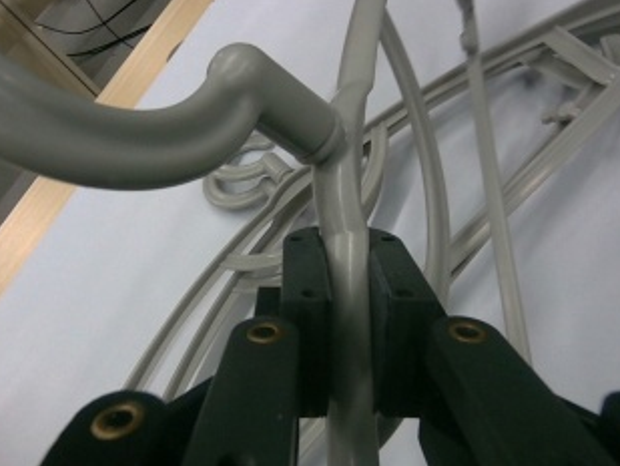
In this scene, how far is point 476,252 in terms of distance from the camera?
206 millimetres

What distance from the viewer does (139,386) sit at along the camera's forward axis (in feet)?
0.832

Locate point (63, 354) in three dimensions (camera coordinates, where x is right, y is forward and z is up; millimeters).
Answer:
(-166, 288, -81)

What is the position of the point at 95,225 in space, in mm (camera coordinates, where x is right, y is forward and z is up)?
(-166, 334, 6)

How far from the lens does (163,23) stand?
0.478m

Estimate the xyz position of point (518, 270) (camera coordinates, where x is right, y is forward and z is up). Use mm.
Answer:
(103, 217, -18)

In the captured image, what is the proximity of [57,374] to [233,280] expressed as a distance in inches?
5.68

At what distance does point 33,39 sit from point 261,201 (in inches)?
60.96

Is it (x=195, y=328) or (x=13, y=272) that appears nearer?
(x=195, y=328)

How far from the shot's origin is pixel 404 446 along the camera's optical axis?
0.198 metres

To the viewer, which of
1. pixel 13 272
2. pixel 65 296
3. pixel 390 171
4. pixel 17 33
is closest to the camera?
pixel 390 171

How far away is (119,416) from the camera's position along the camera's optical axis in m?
0.057

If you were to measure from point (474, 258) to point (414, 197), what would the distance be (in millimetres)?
50

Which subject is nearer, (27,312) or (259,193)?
(259,193)

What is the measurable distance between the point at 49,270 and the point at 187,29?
0.281m

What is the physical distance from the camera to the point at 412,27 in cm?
31.7

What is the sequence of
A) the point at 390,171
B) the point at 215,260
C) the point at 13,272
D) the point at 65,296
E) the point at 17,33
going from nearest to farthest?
1. the point at 215,260
2. the point at 390,171
3. the point at 65,296
4. the point at 13,272
5. the point at 17,33

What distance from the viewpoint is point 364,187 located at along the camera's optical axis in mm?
244

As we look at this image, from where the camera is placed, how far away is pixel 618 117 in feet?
0.773

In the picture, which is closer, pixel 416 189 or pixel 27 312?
pixel 416 189

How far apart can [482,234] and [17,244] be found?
39.1cm

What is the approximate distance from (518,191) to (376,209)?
81mm

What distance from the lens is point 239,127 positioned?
0.225ft
